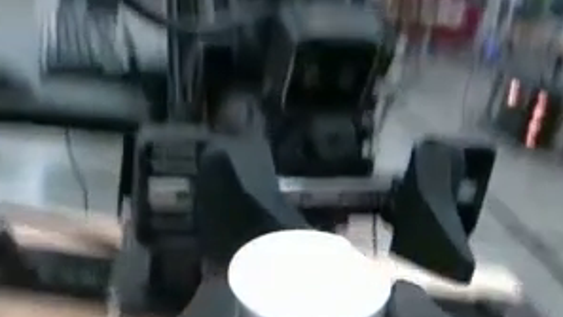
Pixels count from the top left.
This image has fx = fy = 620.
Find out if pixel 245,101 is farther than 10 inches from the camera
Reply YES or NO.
YES
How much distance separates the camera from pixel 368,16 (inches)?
Approx. 12.2 inches
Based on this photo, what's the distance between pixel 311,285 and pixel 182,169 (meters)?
Approx. 0.190 meters
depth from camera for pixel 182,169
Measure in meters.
Approx. 0.283 meters
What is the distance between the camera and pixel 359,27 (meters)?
Approx. 0.298 meters
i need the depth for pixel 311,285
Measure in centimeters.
Approx. 10.0 centimeters
